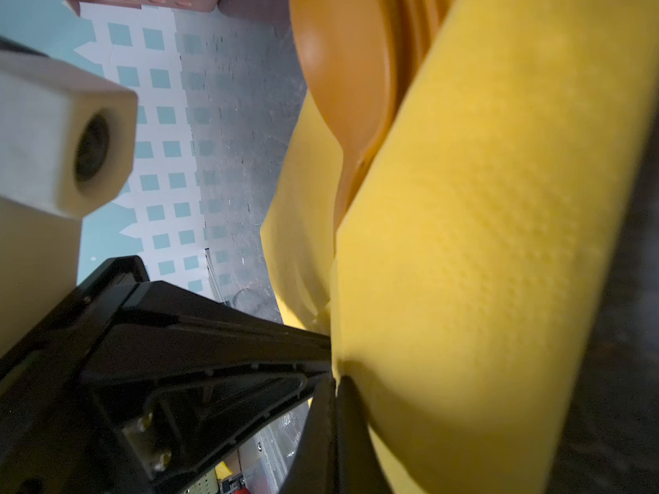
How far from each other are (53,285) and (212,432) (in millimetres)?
76

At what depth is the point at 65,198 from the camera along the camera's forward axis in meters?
0.066

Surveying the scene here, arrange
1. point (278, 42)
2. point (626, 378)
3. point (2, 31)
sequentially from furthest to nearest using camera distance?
point (2, 31) → point (278, 42) → point (626, 378)

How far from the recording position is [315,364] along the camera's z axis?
0.112 meters

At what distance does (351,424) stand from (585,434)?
4.7cm

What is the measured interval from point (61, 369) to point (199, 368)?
0.117 ft

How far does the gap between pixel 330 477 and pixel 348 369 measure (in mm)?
28

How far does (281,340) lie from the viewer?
4.36 inches

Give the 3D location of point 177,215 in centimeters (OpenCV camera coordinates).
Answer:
(-33.4, -6.7, 62.9)

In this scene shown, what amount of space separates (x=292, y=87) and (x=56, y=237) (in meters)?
0.096

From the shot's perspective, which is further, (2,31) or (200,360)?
(2,31)

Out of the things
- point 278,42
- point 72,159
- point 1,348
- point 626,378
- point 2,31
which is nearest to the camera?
point 626,378

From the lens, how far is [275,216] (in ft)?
0.517

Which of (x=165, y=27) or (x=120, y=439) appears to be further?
(x=165, y=27)

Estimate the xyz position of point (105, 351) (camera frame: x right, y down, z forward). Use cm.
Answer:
(-6.8, 3.0, 8.9)

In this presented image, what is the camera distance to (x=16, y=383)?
0.079 meters

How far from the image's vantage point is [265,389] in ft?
0.392

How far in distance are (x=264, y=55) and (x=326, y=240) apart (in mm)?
96

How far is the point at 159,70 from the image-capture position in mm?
532

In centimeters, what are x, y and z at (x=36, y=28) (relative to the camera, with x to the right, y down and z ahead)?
(-46.2, -32.4, 44.4)

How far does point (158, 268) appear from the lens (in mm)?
647

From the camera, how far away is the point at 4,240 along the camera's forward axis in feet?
0.232

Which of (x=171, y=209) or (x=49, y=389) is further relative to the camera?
(x=171, y=209)
